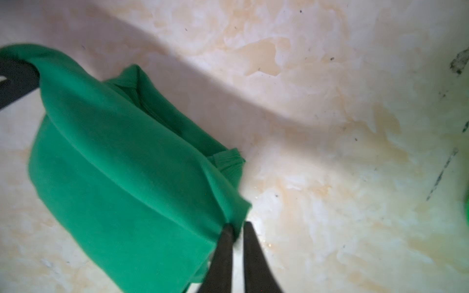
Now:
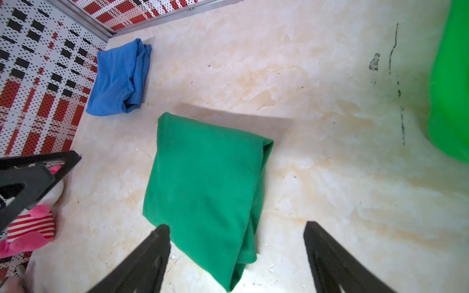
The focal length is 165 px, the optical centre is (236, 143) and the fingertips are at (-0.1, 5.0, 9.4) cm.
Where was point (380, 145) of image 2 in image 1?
[399, 190]
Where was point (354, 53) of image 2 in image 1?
[441, 25]
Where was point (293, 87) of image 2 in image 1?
[317, 52]
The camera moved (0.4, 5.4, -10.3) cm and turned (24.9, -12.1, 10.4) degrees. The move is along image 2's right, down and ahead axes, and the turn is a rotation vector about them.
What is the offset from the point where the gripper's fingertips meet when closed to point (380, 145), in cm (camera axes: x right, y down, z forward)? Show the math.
Match in image 1: (399, 190)
Lens distortion: small
Corrected for the turn = (399, 190) rotated by (-24.9, 12.1, -10.4) degrees = (573, 262)
Shift in x = 573 - 380 = 193 px
Pixels from centre = 573 - 236 = 337 px
Depth = (focal length · move right - pixels from centre · move ahead) / shift = (165 · 0.4 - 337 · (-10.3)) / 193 = (66 - (-3471.1)) / 193 = 3537.1 / 193 = 18.3 cm
Right of the camera = (x - centre x) · depth / focal length = (380 - 236) · 18.3 / 165 = 16.0 cm
Down from the camera = (y - centre y) · depth / focal length = (145 - 143) · 18.3 / 165 = 0.2 cm
From the fingertips = (right, down, depth) - fingertips = (16.0, 0.2, 18.3) - (-0.1, 5.0, 9.4) = (16.1, -4.8, 8.9) cm
Between the fingers? no
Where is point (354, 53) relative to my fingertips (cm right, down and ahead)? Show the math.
Match in image 1: (441, 25)
Lens distortion: small
Corrected for the turn = (441, 25) rotated by (-24.9, 12.1, -10.4) degrees = (459, 58)
Shift in x = 459 - 354 = 105 px
Pixels from centre = 459 - 236 = 223 px
Depth = (focal length · move right - pixels from centre · move ahead) / shift = (165 · 0.4 - 223 · (-10.3)) / 105 = (66 - (-2296.9)) / 105 = 2362.9 / 105 = 22.5 cm
Right of the camera ≈ 16.1 cm
Down from the camera ≈ -11.5 cm
From the fingertips = (right, down, depth) - fingertips = (16.1, -11.5, 22.5) - (-0.1, 5.0, 9.4) = (16.2, -16.5, 13.1) cm
Between the fingers? no
